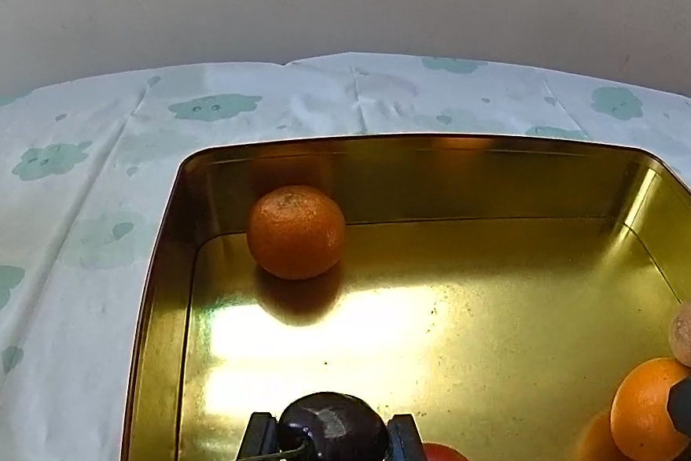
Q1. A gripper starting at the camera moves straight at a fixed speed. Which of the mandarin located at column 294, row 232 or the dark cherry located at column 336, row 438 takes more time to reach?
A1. The mandarin

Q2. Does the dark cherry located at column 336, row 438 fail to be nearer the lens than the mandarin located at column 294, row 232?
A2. No

